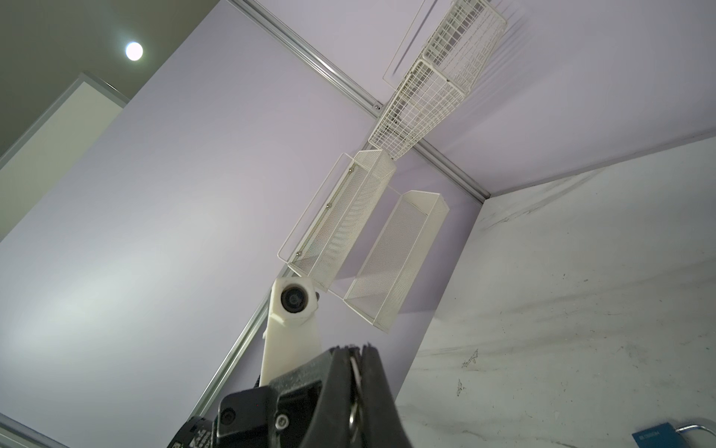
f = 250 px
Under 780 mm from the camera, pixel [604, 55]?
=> Yes.
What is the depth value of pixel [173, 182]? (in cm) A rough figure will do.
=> Looks like 62 cm.
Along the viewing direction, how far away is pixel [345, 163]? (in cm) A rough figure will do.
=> The depth is 71 cm.
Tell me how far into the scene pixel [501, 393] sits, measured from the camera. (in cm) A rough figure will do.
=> Maybe 41 cm.
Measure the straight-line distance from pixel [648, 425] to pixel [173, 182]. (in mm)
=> It's about 881 mm.
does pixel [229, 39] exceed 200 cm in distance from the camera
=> No.
